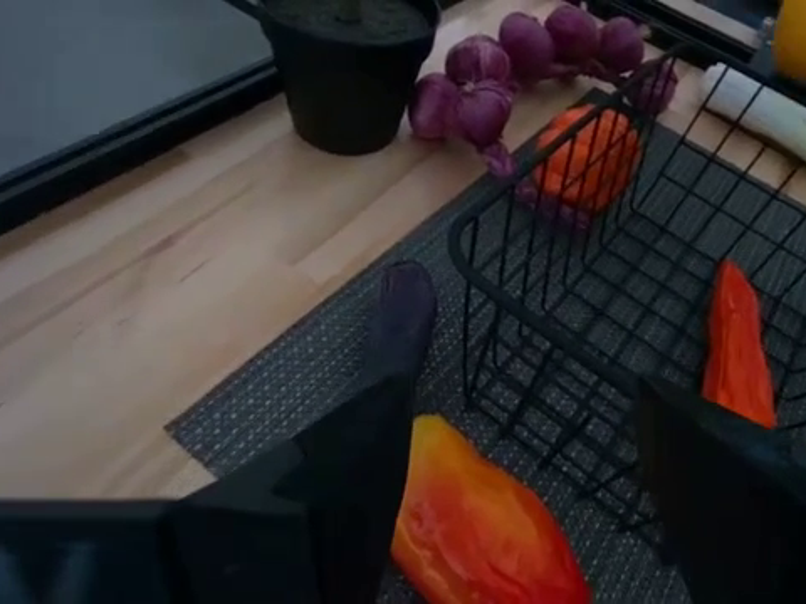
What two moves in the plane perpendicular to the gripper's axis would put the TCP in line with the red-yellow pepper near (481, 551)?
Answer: left 0.009 m / down 0.101 m
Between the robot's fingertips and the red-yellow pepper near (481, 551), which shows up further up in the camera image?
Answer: the robot's fingertips
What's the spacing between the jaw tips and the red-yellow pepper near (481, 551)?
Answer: 0.120 m
